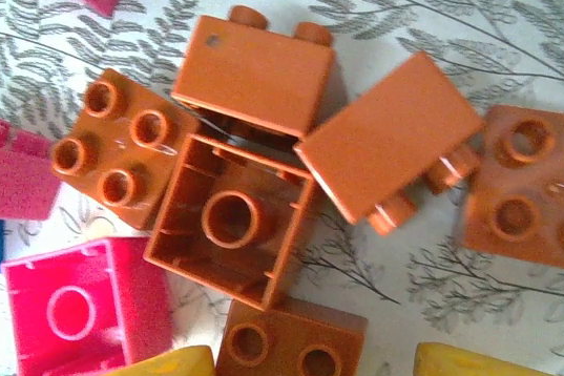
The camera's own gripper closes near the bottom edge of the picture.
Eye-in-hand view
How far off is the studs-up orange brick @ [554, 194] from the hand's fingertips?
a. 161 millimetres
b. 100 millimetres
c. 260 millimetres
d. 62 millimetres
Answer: d
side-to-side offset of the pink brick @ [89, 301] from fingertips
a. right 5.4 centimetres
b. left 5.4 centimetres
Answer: b
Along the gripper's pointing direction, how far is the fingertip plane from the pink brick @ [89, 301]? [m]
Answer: 0.011 metres
